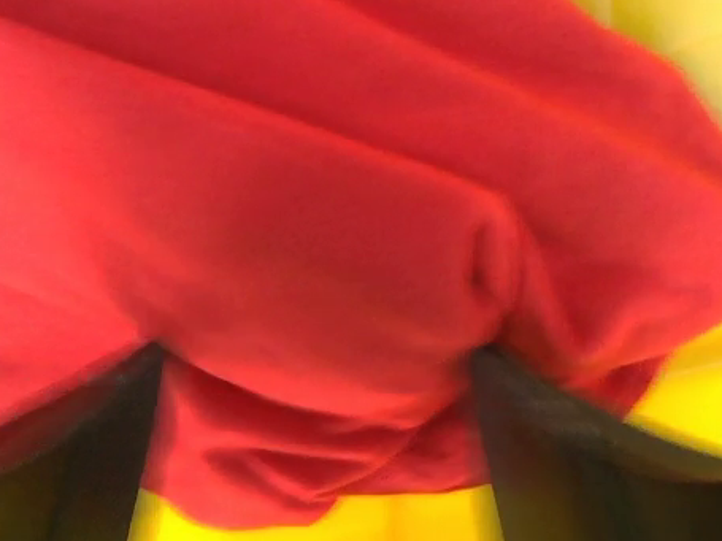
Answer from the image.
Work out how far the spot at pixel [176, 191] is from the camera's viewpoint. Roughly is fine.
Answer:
approximately 12 centimetres
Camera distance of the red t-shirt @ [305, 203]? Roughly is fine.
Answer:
approximately 12 centimetres
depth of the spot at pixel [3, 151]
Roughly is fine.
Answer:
approximately 12 centimetres
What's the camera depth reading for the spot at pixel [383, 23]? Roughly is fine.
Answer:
approximately 11 centimetres
